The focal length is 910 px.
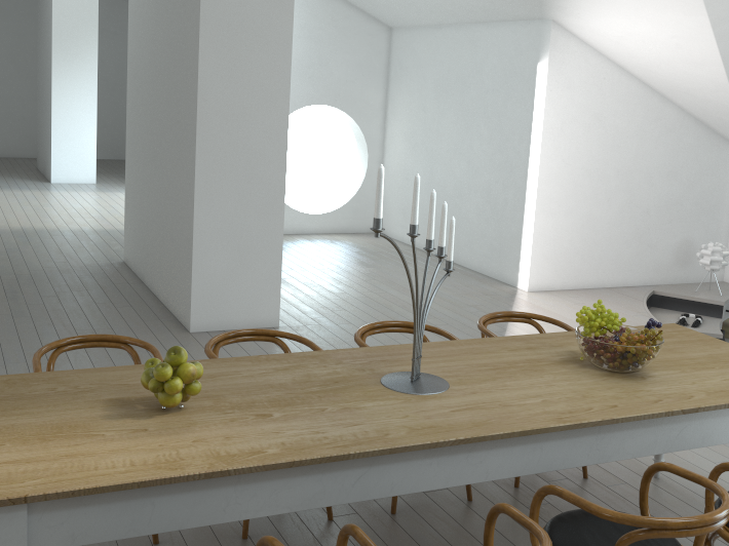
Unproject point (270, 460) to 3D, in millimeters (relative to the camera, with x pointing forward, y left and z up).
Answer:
(2739, 279, -555)

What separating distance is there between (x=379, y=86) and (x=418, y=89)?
0.83m

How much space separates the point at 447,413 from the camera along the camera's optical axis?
3.21 m

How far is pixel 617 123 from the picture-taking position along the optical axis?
29.4ft

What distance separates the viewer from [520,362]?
12.6 ft

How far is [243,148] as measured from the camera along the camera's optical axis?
6706 millimetres

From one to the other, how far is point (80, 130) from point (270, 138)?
8955 millimetres

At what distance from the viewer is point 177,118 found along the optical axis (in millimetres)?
7040

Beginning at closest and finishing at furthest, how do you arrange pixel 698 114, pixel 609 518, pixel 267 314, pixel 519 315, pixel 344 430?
pixel 609 518 → pixel 344 430 → pixel 519 315 → pixel 267 314 → pixel 698 114

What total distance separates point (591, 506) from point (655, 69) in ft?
21.6

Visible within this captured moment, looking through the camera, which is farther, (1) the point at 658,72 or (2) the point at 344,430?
(1) the point at 658,72

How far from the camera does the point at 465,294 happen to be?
8648mm

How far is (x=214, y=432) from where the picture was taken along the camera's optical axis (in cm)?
292

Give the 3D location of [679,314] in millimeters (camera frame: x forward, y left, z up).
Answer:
(9104, -3146, -413)

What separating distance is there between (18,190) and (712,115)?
388 inches

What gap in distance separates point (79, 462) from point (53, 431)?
26 centimetres

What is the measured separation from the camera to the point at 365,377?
355cm

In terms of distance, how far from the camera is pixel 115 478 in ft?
8.39

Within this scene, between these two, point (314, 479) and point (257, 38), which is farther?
point (257, 38)

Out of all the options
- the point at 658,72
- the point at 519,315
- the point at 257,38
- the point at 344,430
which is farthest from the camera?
the point at 658,72

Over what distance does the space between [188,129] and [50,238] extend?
4.07 metres

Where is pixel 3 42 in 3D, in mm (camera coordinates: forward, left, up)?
(17674, 7066, 4514)

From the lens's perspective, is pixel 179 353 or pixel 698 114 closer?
pixel 179 353
